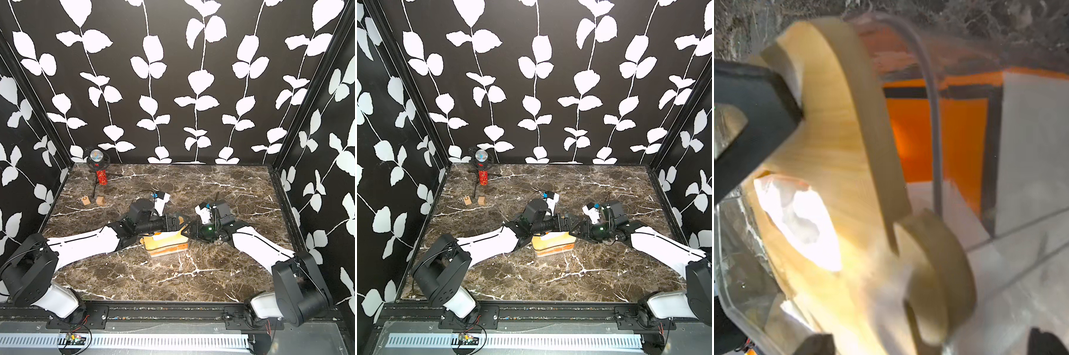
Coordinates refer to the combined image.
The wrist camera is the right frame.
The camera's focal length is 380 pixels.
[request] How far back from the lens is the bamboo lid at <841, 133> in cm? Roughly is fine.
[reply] 9 cm
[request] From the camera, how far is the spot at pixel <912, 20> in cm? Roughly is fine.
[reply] 23 cm
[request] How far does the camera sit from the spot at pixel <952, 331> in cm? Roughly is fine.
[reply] 8 cm
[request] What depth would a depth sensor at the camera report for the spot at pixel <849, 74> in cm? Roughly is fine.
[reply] 8 cm
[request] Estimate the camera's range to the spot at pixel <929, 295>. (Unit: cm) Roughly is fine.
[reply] 8 cm
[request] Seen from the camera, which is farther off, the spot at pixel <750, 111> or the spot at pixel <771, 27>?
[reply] the spot at pixel <771, 27>
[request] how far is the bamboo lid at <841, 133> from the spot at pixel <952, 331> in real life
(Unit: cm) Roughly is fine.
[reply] 5 cm
